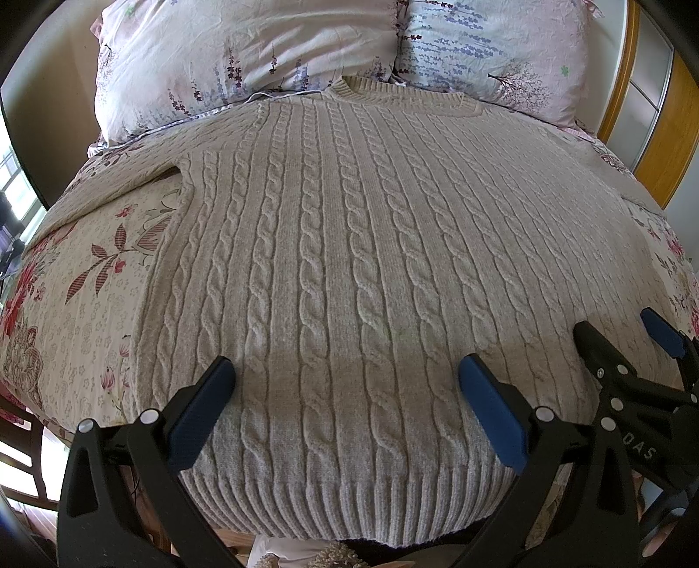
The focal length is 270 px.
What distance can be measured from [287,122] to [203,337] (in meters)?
0.24

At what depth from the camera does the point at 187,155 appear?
0.20 m

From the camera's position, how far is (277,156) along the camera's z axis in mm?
208

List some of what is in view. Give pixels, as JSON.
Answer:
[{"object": "flowered bedspread", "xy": [74, 280]}, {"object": "beige cable-knit sweater", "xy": [350, 245]}]

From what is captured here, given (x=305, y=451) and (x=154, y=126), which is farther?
(x=154, y=126)

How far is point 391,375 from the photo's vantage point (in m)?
0.11

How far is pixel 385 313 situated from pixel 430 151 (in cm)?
17.3

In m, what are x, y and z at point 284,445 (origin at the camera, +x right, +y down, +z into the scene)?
(-0.026, 0.066, 0.094)

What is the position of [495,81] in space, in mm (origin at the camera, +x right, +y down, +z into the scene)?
(249, -343, 302)

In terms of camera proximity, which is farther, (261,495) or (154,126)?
(154,126)

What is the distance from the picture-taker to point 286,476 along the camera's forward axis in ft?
0.28

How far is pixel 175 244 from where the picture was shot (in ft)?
0.50

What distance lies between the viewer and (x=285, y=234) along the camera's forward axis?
0.16 metres

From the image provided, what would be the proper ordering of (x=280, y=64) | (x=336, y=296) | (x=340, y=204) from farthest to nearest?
(x=280, y=64) → (x=340, y=204) → (x=336, y=296)

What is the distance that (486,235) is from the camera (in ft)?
0.53

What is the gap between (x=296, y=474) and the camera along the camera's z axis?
0.09 meters

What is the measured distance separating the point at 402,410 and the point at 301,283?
0.260 ft

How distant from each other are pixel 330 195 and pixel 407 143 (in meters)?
0.11
